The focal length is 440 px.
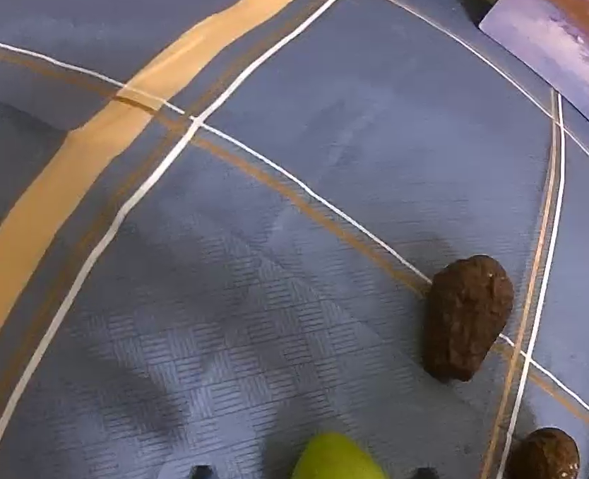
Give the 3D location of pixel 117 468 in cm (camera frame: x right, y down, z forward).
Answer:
(-6.2, 7.4, 12.3)

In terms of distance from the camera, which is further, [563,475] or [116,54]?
[116,54]

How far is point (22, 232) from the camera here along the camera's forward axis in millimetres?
151

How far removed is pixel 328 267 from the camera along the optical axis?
18.2 cm

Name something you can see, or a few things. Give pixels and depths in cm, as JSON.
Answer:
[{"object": "blue plaid cloth", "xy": [19, 145], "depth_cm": 16.8}]

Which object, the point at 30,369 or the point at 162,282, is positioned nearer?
the point at 30,369

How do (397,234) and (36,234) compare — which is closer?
(36,234)

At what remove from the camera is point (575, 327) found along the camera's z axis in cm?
21.7

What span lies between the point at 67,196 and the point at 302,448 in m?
0.138

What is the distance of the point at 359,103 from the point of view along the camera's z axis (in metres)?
0.234

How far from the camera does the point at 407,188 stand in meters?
0.216

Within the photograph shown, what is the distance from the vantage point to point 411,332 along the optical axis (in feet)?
0.590

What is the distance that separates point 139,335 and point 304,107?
139mm

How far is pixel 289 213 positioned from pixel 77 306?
9.5cm

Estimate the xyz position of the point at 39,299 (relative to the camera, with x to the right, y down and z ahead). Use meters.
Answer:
(-0.095, 0.016, 0.142)

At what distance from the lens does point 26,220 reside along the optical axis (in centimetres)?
15.4

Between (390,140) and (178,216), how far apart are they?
0.394ft

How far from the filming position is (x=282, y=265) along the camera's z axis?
0.176m
